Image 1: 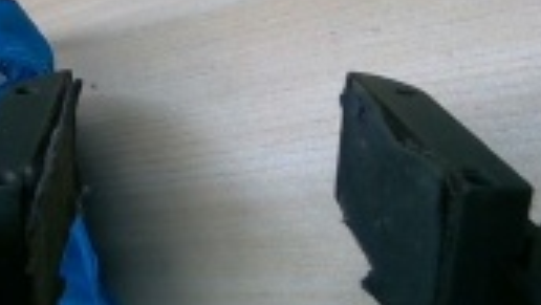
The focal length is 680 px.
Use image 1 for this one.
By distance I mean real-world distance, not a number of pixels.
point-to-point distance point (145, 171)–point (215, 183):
2 centimetres
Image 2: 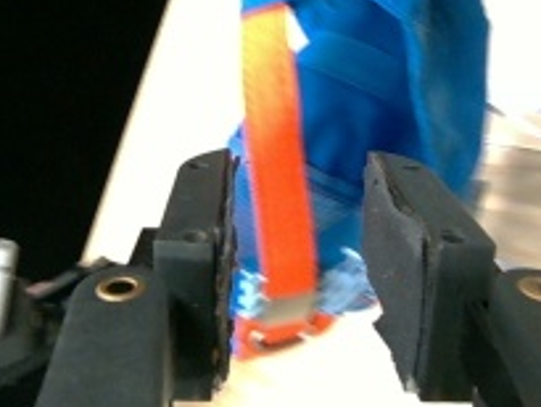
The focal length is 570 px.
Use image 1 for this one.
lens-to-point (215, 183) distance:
16 centimetres
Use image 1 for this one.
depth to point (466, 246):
8 centimetres
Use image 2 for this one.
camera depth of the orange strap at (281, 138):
16 centimetres
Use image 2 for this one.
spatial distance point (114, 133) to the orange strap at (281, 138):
113 centimetres
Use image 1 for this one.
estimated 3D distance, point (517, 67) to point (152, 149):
9 centimetres
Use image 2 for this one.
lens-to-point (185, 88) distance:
55 centimetres
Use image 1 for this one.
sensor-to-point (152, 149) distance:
18 centimetres
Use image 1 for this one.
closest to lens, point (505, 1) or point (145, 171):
Point (505, 1)
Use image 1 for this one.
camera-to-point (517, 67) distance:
14 centimetres
